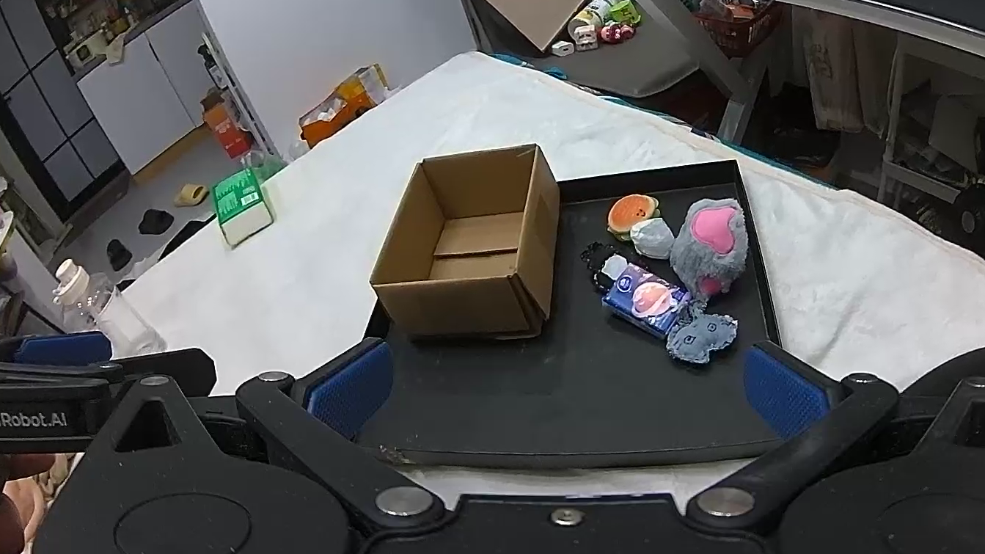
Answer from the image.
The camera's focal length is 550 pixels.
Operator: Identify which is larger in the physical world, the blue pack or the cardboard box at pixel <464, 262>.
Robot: The cardboard box
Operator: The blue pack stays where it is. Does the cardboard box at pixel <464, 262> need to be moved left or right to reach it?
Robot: Right
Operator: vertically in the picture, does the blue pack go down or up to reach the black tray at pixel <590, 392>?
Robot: Down
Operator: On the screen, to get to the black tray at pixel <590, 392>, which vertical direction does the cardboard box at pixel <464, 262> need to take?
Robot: Down
